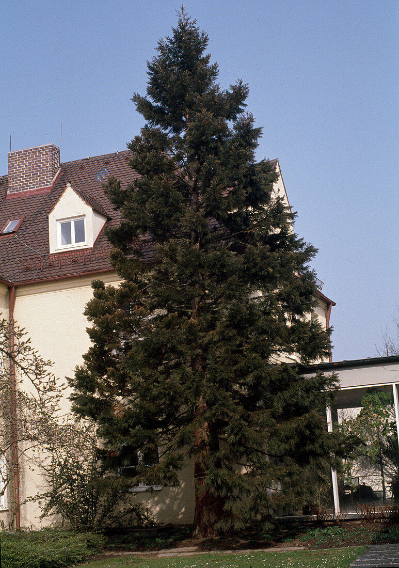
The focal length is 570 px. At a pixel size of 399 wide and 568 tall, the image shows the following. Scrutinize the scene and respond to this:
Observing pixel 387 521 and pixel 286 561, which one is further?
pixel 387 521

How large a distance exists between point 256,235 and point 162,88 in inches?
159

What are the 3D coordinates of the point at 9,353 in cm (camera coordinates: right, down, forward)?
(-254, 93, 767)

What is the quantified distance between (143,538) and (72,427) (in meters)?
2.69

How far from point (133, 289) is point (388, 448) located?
657 cm

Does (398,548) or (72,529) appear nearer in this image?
(398,548)

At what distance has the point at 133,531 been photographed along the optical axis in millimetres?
12547

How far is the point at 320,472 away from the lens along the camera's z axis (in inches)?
420

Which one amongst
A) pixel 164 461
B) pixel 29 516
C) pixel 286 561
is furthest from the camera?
pixel 29 516

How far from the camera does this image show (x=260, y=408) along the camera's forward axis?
10594 millimetres

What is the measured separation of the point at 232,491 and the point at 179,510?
4004mm

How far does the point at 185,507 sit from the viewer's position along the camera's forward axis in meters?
13.2

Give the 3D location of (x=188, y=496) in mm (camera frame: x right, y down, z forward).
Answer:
(-249, 4889, 13195)

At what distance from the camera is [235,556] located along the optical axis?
9125 mm

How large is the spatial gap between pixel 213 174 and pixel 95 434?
6110mm

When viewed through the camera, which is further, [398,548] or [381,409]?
[381,409]

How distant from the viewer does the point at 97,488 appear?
10195 mm

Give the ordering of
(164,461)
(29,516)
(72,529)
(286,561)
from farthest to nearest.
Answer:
(29,516)
(72,529)
(164,461)
(286,561)

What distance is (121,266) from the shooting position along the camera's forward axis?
1162cm

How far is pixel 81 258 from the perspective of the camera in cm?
1548

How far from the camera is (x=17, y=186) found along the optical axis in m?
19.7

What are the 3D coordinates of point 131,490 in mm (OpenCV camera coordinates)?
(-1606, 4861, 13516)

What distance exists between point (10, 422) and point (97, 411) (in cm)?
250
